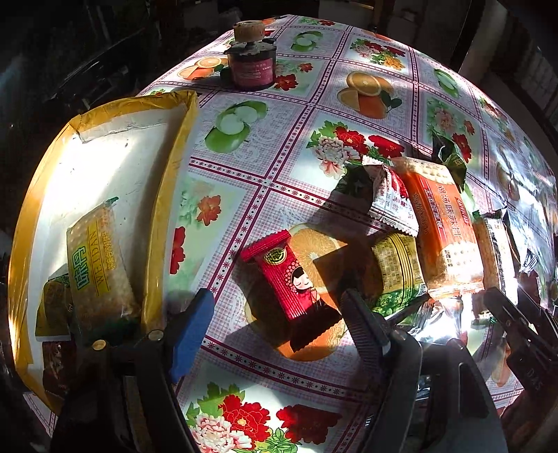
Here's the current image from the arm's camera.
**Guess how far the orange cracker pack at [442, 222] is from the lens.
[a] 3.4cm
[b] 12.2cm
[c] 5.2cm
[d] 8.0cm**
[b] 12.2cm

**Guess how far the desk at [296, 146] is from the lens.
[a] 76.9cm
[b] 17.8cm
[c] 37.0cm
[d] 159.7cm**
[b] 17.8cm

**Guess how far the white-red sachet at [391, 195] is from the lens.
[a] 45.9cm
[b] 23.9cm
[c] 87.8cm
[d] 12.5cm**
[d] 12.5cm

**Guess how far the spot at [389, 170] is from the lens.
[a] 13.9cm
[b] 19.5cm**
[a] 13.9cm

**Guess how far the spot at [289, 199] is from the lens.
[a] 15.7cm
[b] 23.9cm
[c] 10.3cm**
[a] 15.7cm

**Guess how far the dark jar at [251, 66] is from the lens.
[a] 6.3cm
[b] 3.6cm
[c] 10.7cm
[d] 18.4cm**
[d] 18.4cm

